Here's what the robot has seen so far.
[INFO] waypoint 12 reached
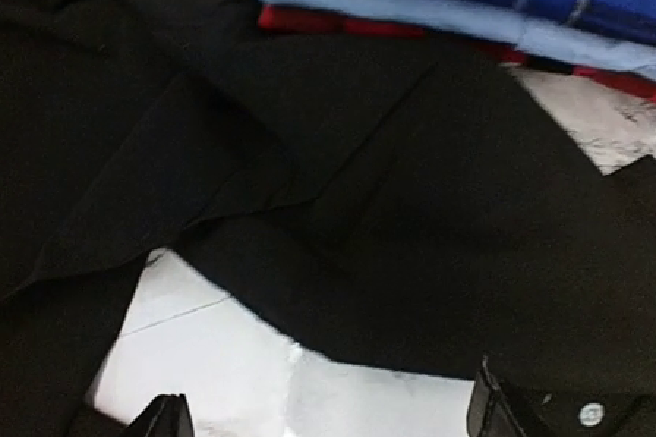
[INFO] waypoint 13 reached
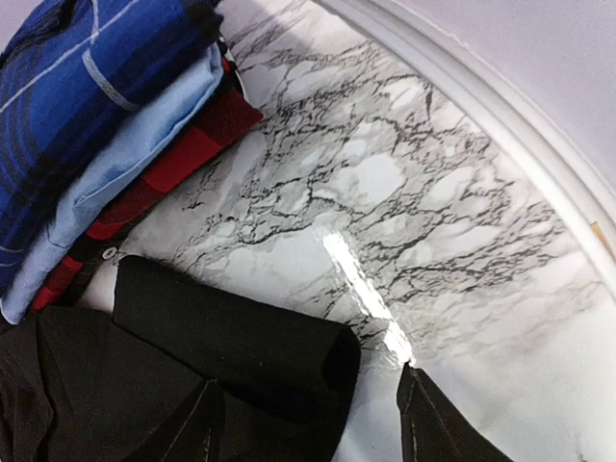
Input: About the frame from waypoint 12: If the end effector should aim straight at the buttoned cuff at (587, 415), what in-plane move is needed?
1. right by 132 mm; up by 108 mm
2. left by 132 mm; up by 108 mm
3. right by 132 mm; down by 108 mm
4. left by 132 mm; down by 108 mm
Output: 3. right by 132 mm; down by 108 mm
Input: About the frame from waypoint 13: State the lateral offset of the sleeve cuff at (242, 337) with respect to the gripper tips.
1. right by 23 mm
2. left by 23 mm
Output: 2. left by 23 mm
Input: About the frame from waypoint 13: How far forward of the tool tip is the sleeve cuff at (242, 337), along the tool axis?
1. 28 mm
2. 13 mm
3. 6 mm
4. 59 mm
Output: 1. 28 mm
